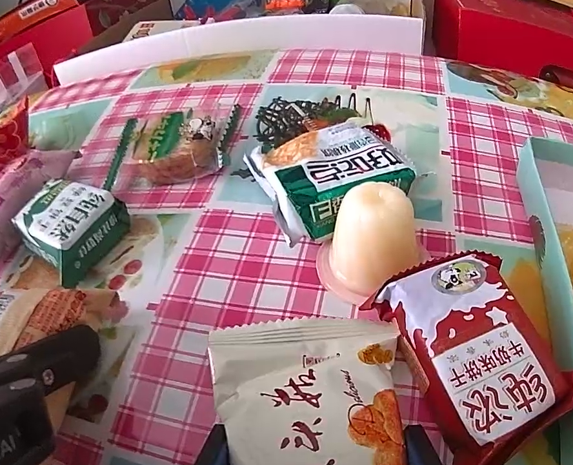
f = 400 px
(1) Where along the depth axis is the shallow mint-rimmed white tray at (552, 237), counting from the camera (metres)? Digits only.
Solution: 0.13
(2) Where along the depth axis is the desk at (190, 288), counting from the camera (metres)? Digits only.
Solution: 0.17
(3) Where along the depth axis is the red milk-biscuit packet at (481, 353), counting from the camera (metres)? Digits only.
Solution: 0.11
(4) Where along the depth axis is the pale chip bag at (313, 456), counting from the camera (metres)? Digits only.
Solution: 0.09
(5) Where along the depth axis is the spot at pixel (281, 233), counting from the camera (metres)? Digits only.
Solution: 0.19
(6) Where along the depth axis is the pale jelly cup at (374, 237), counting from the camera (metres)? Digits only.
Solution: 0.14
